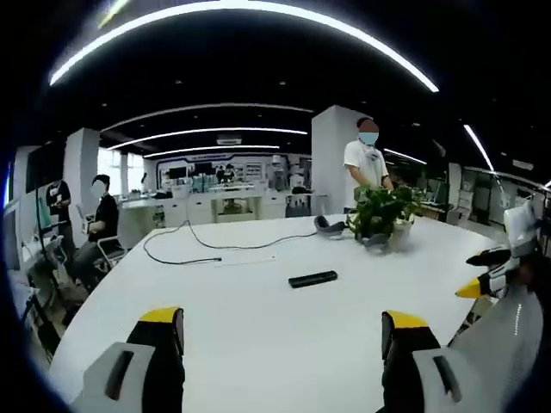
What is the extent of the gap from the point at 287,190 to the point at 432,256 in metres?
2.765

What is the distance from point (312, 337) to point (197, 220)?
256.9 centimetres

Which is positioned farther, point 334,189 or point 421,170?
point 421,170

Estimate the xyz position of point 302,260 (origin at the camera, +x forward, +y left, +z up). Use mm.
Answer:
(645, -65, -142)

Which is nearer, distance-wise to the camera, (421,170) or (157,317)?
(157,317)

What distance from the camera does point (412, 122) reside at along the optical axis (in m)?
2.768

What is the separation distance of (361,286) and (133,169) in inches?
201.86

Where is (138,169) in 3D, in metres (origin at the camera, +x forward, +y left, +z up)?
(3.437, 3.804, 1.351)

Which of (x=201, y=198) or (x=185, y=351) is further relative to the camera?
(x=201, y=198)

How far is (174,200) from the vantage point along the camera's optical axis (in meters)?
2.319

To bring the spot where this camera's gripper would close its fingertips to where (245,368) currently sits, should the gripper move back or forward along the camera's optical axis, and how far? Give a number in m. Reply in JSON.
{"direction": "forward", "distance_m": 0.101}

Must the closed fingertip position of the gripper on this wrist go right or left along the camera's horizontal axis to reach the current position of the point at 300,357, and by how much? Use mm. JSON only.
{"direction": "right", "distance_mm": 31}

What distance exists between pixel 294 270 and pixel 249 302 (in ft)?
0.673

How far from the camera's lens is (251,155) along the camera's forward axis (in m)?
4.448

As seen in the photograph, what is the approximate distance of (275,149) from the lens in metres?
4.561

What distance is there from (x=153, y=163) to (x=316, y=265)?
17.072ft

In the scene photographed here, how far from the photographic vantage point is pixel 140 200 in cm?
261.4

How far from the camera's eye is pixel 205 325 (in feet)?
1.040

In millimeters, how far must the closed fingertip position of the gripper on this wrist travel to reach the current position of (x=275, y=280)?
411

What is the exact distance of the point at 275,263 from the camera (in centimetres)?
61.7

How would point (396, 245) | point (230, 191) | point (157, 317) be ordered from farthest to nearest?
1. point (230, 191)
2. point (396, 245)
3. point (157, 317)

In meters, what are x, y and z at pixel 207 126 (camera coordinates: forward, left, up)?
(3.600, 1.835, 2.226)

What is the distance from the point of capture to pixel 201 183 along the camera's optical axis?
340.4 cm

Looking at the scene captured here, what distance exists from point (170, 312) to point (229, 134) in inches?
195.00

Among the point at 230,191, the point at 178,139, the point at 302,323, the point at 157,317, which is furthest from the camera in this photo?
the point at 178,139

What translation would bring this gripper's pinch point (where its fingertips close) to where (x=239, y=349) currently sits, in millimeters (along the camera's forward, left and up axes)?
(143, 80, -187)

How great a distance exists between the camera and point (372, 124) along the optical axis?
1.410 metres
